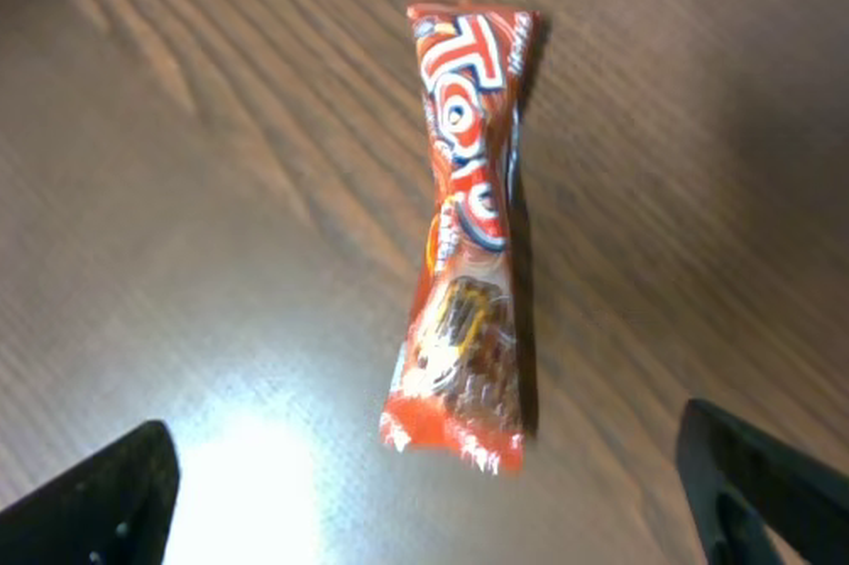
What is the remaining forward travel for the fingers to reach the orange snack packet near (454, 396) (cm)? 8.6 centimeters
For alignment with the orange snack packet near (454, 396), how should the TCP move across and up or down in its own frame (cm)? right 1.4 centimeters and down 5.5 centimeters
